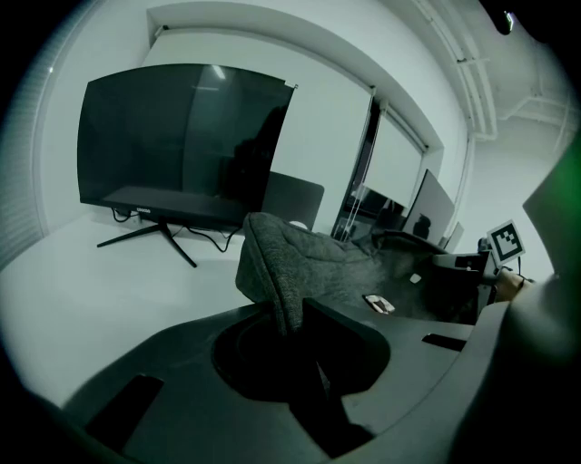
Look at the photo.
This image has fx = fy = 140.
Looking through the camera, the surface at 327,205 is about 751 mm away.
The range from the camera to the surface at 375,125 is 701 mm.
The estimated depth of the surface at 347,119 from the camera is 581 mm.
